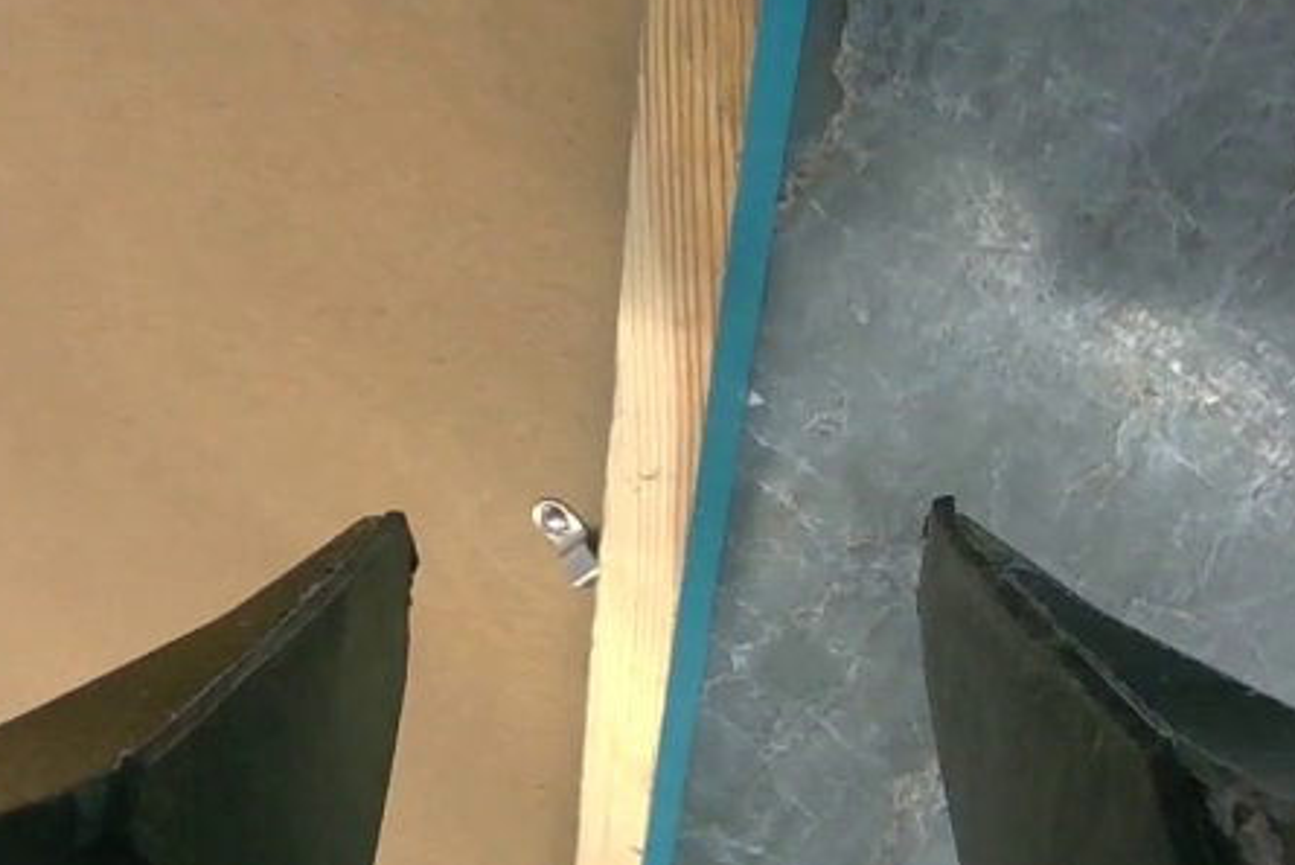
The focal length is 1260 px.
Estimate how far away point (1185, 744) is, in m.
0.080
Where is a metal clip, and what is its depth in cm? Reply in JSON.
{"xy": [568, 534], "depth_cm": 22.8}
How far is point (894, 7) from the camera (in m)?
0.163
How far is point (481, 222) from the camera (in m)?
0.204
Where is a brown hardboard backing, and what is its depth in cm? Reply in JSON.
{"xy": [62, 161], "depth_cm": 23.6}
